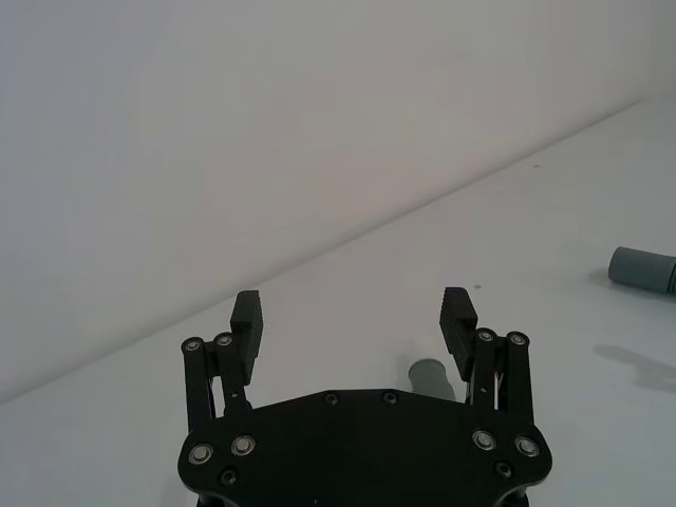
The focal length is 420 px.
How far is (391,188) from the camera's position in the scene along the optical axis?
479 millimetres

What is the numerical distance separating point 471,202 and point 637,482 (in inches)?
13.04

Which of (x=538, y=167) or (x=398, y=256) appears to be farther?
(x=538, y=167)

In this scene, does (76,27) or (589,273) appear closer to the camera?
(76,27)

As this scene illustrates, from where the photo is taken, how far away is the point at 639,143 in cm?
56.4

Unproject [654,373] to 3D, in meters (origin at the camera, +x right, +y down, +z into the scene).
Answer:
(0.195, 0.073, 0.253)

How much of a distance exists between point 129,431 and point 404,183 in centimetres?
36.5

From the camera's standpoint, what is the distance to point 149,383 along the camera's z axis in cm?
30.3

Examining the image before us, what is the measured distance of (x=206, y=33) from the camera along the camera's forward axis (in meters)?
0.31

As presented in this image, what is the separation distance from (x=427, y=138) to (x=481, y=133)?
0.320 ft

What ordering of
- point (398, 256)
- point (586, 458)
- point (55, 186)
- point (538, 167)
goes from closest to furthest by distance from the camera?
point (586, 458)
point (55, 186)
point (398, 256)
point (538, 167)

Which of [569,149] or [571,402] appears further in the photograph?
[569,149]

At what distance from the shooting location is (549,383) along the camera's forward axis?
0.26 metres

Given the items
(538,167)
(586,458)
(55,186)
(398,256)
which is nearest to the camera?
(586,458)

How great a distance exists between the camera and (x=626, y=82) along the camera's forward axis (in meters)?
0.66

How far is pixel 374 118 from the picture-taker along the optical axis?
426 millimetres

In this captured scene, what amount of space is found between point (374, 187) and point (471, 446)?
0.38 m

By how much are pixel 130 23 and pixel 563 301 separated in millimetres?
371

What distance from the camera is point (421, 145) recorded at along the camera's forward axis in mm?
480

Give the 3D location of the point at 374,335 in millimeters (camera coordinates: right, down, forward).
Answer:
(28, 60, 314)

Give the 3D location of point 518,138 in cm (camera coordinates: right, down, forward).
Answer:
(25.1, -16.1, 57.3)

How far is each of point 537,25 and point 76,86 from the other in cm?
49.8

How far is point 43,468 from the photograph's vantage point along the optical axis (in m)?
0.25
